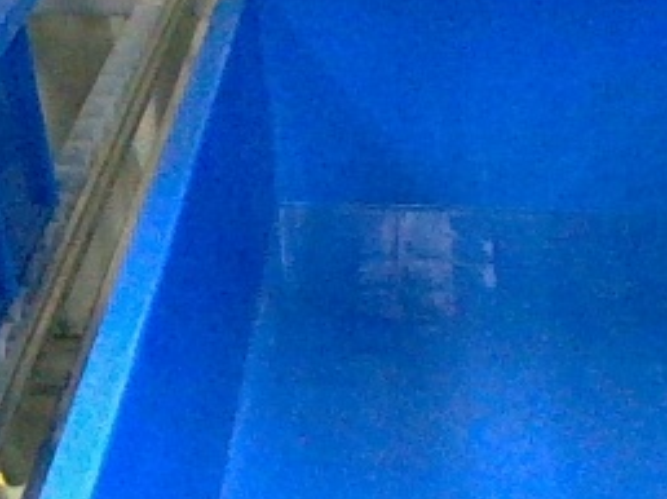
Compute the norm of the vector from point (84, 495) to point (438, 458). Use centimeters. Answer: ~27.3 cm
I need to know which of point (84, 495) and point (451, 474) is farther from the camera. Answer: point (451, 474)
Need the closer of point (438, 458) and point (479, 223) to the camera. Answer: point (438, 458)
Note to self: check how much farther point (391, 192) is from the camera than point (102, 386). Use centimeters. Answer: ~38.0 cm
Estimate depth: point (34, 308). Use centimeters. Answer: ~61.4 cm
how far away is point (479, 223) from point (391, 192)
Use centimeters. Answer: ~6.8 cm
